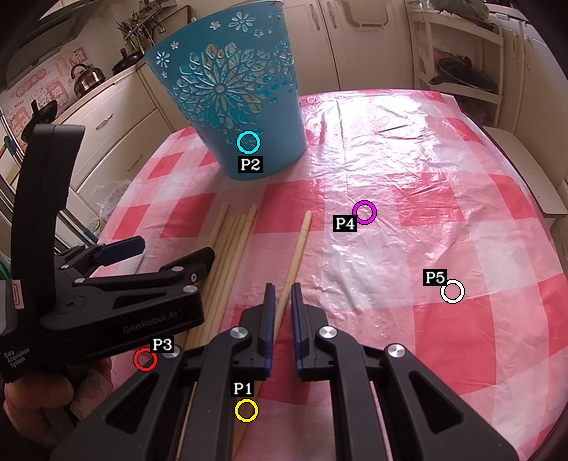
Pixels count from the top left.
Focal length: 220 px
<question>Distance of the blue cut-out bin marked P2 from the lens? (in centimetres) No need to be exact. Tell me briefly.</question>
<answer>About 17 cm.</answer>
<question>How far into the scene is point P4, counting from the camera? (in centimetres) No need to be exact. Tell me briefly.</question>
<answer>That's 15 cm.</answer>
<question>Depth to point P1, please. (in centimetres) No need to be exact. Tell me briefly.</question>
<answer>About 9 cm from the camera.</answer>
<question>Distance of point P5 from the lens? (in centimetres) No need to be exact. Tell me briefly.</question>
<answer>Somewhere near 10 cm.</answer>
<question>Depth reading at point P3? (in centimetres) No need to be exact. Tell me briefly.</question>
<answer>About 12 cm.</answer>
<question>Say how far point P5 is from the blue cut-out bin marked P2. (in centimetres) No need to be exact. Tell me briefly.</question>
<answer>19 cm or so.</answer>
